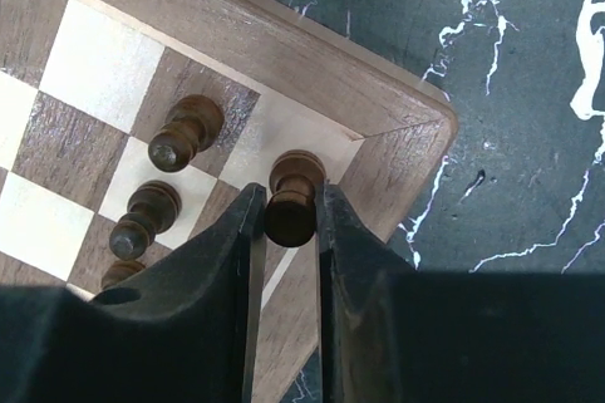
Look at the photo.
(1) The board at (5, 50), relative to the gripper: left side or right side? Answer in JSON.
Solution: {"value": "left"}
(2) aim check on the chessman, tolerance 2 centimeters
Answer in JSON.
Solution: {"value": false}
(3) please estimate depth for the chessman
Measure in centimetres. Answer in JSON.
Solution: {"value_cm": 14.0}
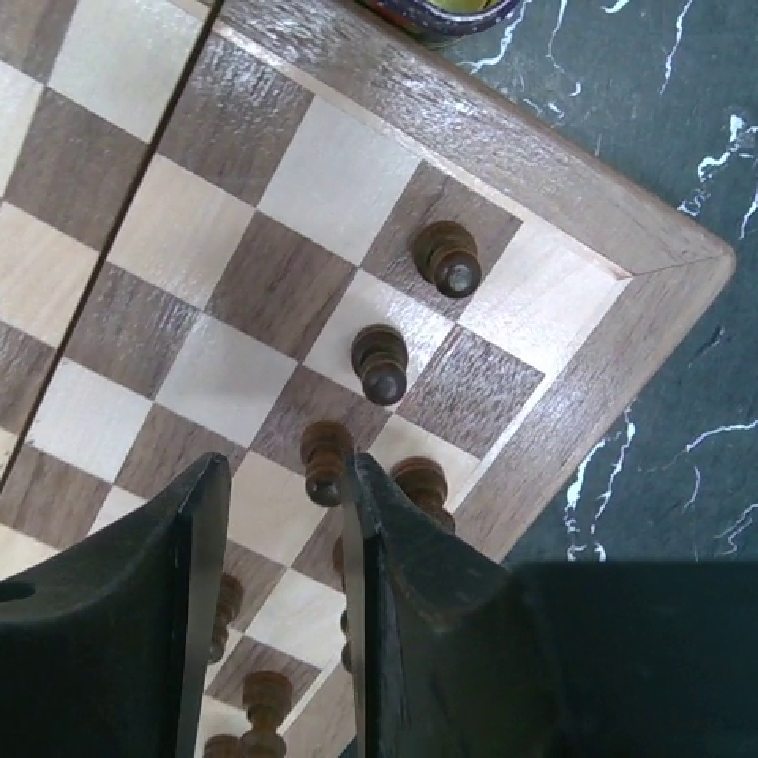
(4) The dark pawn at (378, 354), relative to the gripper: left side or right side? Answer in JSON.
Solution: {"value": "right"}
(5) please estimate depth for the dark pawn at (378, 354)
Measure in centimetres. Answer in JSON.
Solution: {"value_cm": 16.6}
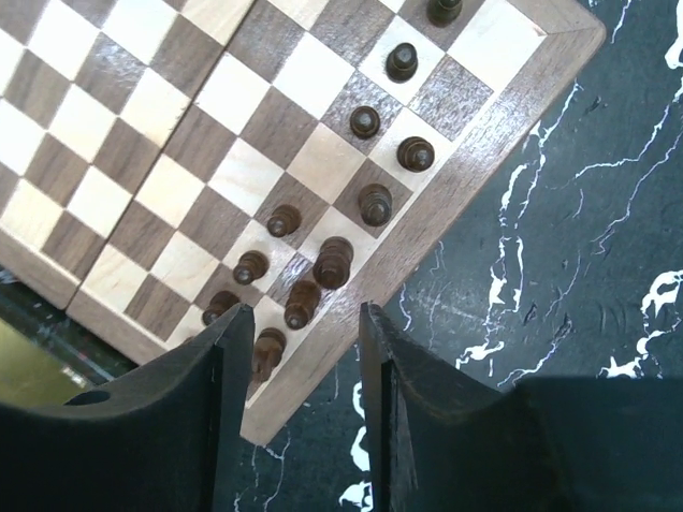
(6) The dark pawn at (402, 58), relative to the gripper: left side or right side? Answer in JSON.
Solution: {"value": "right"}
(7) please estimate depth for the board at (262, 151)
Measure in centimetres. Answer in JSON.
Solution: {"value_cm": 23.9}
